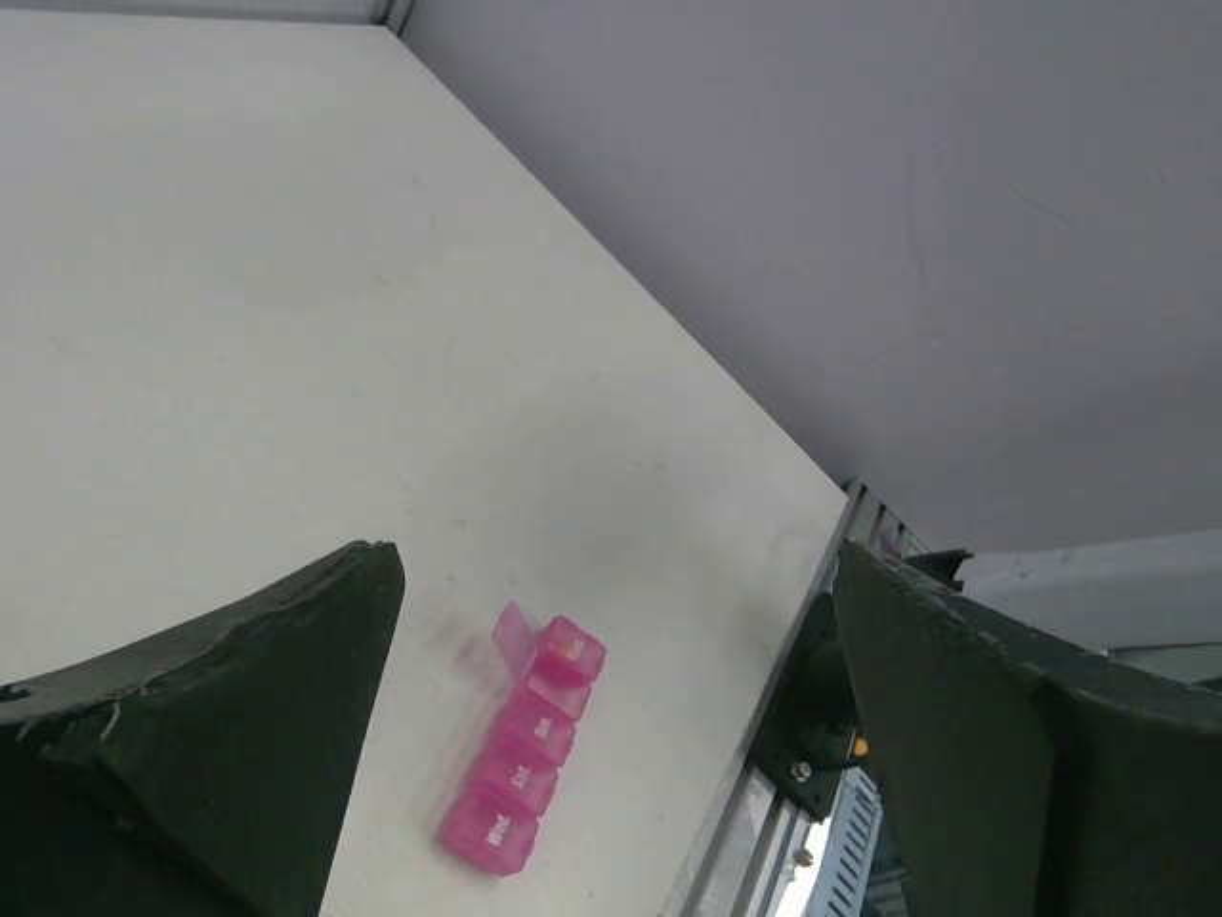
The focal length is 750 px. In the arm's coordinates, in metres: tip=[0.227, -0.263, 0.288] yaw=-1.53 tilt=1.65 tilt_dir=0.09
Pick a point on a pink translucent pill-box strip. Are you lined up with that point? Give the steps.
Pink translucent pill-box strip: at (489, 826)
Where the gripper would land if lowered straight down: (264, 886)
Offset right in the picture ≈ 0.087 m
Offset up in the picture ≈ 0.036 m
Picture right, in the arm's axes = (cos(yaw), sin(yaw)) = (cos(-1.53), sin(-1.53)) = (0.041, -0.999)
Picture up, in the arm's axes = (-sin(yaw), cos(yaw)) = (0.999, 0.041)
Move = offset right × picture right + offset up × picture up = 0.087 × (0.041, -0.999) + 0.036 × (0.999, 0.041) = (0.040, -0.085) m
Target = tip + move = (0.227, -0.263) + (0.040, -0.085) = (0.267, -0.348) m
Distance to move = √(0.040² + (-0.085)²) = 0.094 m
Lined up (within 0.02 m)? 0.094 ≥ 0.02, so no
